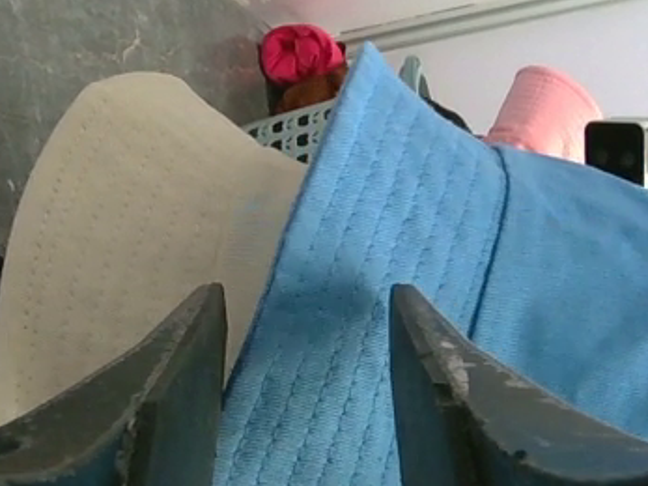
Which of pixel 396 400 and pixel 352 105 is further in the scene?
pixel 352 105

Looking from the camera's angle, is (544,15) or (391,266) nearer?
(391,266)

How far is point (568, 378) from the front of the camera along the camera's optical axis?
15.7cm

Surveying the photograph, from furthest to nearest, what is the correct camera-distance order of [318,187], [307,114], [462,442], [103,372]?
[307,114] > [318,187] > [103,372] > [462,442]

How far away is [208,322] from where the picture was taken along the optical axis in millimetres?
123

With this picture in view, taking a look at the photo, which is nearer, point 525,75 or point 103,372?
point 103,372

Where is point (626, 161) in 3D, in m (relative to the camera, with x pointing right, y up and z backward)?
(0.172, 0.046, -0.412)

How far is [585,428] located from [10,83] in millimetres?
333

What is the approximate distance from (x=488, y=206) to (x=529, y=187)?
0.62 inches

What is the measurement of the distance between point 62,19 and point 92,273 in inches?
11.34

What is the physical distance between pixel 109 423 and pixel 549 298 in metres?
0.11

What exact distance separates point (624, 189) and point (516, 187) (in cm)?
3.8

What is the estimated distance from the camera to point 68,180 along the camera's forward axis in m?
0.17

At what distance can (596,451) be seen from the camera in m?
0.07

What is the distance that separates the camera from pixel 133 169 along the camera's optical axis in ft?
0.56

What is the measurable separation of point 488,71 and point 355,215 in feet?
2.81

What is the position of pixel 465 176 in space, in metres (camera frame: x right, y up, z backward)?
(0.033, 0.015, -0.168)

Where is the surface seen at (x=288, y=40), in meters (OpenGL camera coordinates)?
(-0.038, 0.218, -0.774)

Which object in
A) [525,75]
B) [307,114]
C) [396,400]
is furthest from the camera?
[307,114]

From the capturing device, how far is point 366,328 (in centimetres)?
15.1

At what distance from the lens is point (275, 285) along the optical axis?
5.80 inches

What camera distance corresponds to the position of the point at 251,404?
0.14 m

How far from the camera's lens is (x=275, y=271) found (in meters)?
0.15
